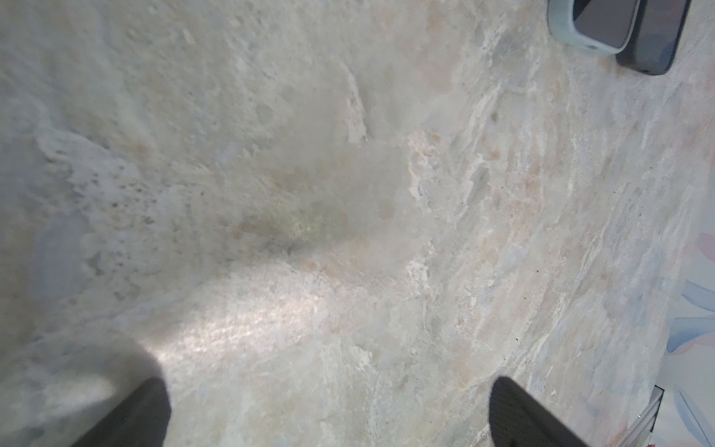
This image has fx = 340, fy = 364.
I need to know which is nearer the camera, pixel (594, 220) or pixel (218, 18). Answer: Pixel (218, 18).
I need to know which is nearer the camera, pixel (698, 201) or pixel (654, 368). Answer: Pixel (698, 201).
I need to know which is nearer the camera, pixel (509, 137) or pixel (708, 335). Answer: Pixel (509, 137).
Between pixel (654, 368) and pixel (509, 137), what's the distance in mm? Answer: 559 mm.
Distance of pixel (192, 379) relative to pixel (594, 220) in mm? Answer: 280 mm.
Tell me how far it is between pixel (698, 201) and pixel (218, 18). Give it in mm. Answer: 581 mm.
